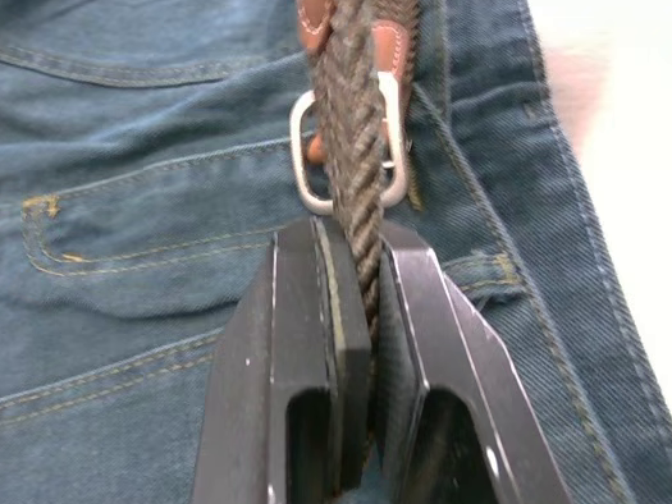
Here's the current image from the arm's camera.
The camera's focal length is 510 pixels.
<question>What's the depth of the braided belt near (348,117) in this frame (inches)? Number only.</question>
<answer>3.0</answer>
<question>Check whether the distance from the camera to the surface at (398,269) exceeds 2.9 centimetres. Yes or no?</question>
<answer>yes</answer>
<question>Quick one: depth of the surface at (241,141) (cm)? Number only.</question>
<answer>18.0</answer>
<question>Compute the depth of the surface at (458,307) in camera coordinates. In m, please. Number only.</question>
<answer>0.068</answer>
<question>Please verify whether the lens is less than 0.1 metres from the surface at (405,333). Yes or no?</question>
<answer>yes</answer>
